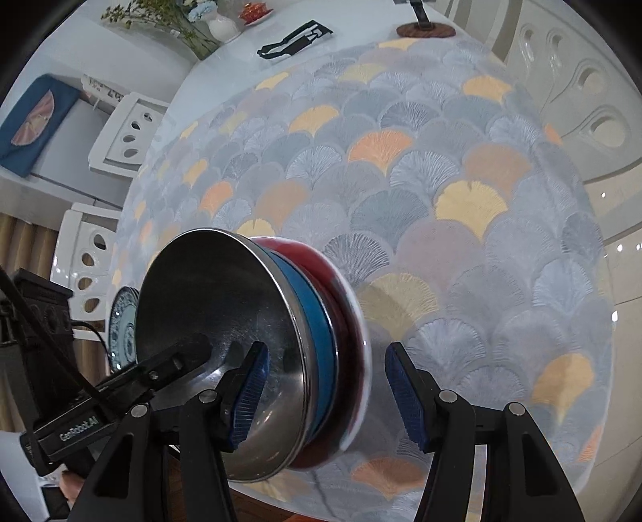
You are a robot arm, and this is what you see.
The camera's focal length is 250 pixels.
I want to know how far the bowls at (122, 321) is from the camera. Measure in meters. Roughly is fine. About 0.31 m
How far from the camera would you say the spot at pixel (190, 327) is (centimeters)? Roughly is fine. About 14 cm
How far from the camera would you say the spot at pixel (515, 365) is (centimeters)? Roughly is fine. About 12 cm
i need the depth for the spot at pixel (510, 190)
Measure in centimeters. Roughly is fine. About 13 cm
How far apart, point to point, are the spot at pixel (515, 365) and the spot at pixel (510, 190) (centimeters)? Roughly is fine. About 12 cm
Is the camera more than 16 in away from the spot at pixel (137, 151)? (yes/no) Yes
